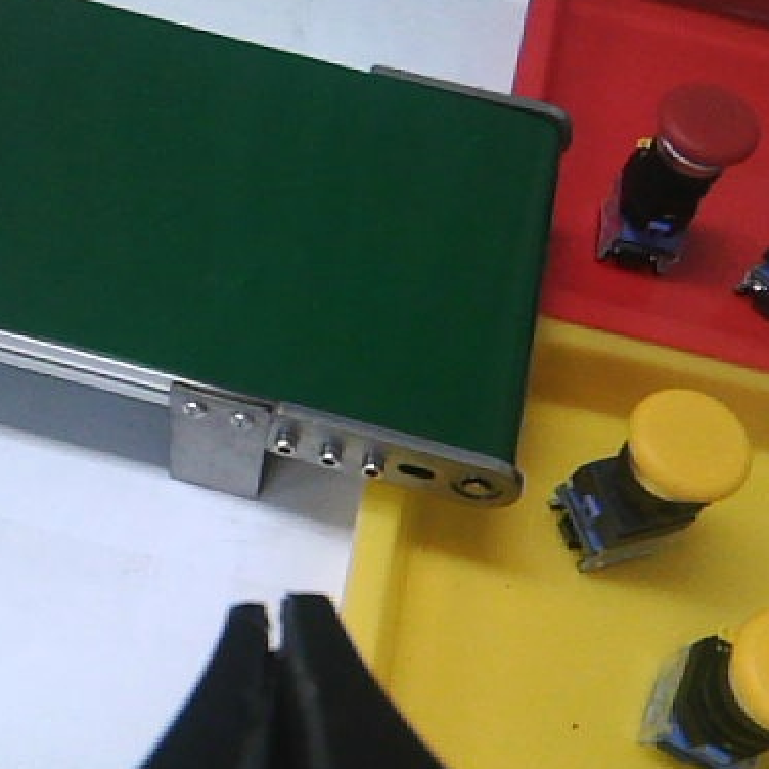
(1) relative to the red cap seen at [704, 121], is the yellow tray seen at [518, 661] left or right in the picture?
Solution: left
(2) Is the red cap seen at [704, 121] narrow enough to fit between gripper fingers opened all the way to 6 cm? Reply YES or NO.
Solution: YES.
